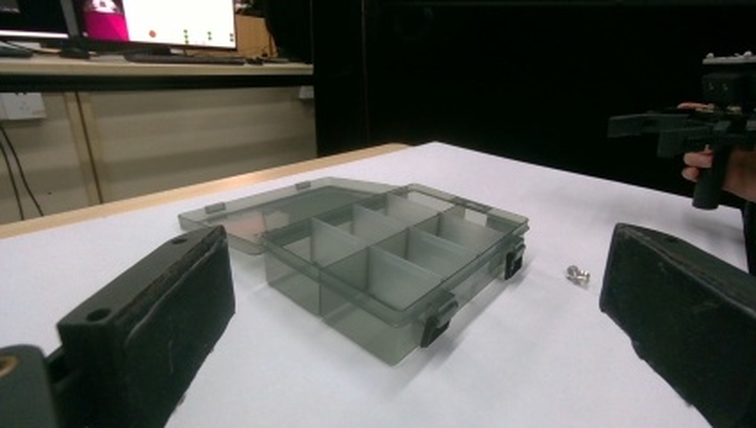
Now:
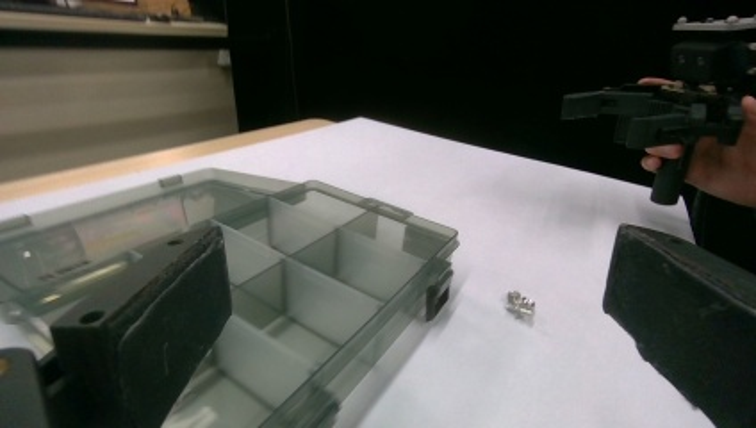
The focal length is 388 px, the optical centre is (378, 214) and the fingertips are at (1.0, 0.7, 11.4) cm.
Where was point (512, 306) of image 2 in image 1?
[571, 275]
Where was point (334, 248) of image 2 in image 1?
[436, 227]
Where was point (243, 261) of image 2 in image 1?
[375, 230]
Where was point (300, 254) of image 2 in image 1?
[418, 226]
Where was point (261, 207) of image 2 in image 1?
[379, 200]
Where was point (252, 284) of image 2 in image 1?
[385, 243]
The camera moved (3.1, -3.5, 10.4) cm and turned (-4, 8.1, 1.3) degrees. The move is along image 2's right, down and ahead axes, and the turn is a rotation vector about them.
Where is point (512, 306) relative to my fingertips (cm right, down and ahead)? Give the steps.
In image 1: (571, 275)
Lens distortion: small
With the camera's turn undone = (571, 275) rotated by (4, -8.1, -1.3) degrees = (506, 241)
Disparity in y = 241 - 306 = -65 px
Pixels from centre = 241 - 214 = 27 px
Depth = (focal length × move down - pixels from centre × move ahead) / disparity = (388 × (-3.5) - 27 × 10.4) / (-65) = (-1358 - 280.8) / (-65) = -1638.8 / (-65) = 25.2 cm
Right of the camera = (x - centre x) × depth / focal length = (512 - 378) × 25.2 / 388 = 8.7 cm
Down from the camera = (y - centre y) × depth / focal length = (306 - 214) × 25.2 / 388 = 6.0 cm
Offset = (right, down, depth) - fingertips = (8.7, 6.0, 25.2) - (1.0, 0.7, 11.4) = (7.7, 5.3, 13.8) cm
Between the fingers? no
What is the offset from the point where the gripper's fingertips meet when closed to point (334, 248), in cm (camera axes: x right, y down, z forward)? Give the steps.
In image 1: (436, 227)
Lens distortion: small
With the camera's turn undone = (436, 227) rotated by (4, -8.1, -1.3) degrees = (381, 199)
Disparity in y = 199 - 248 = -49 px
Pixels from centre = 199 - 214 = -15 px
Depth = (focal length × move down - pixels from centre × move ahead) / disparity = (388 × (-3.5) - (-15) × 10.4) / (-49) = (-1358 - (-156)) / (-49) = -1202 / (-49) = 24.5 cm
Right of the camera = (x - centre x) × depth / focal length = (334 - 378) × 24.5 / 388 = -2.8 cm
Down from the camera = (y - centre y) × depth / focal length = (248 - 214) × 24.5 / 388 = 2.1 cm
Offset = (right, down, depth) - fingertips = (-2.8, 2.1, 24.5) - (1.0, 0.7, 11.4) = (-3.8, 1.4, 13.1) cm
Between the fingers? no
